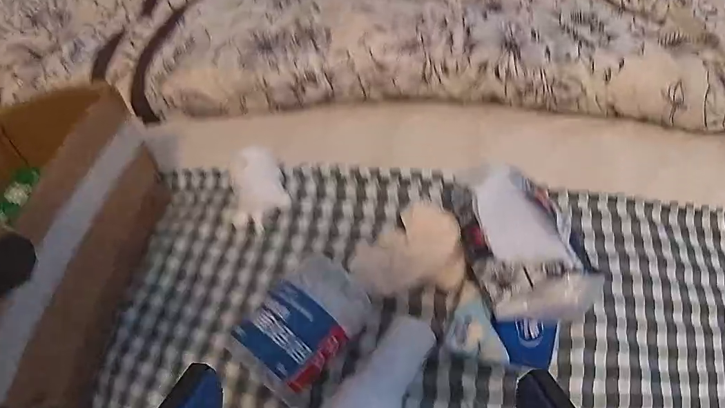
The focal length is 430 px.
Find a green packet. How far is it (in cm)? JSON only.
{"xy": [12, 198], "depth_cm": 32.6}
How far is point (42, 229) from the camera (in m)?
0.233
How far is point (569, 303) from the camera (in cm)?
24.5
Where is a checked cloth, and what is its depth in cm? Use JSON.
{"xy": [710, 357], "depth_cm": 24.6}
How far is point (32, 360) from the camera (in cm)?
22.0
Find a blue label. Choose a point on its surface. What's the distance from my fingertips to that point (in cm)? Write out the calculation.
Where the fingertips would meet: pixel (373, 372), depth ~ 12.9 cm
Blue label: pixel (292, 326), depth ~ 25.2 cm
Forward = object depth - fingertip depth = 25.2 - 12.9 = 12.3 cm
Right of the fingertips ~ -4.8 cm
Down from the fingertips ~ 0.6 cm
Distance = sqrt(forward**2 + right**2 + down**2) = sqrt(12.3**2 + (-4.8)**2 + 0.6**2) = 13.2 cm
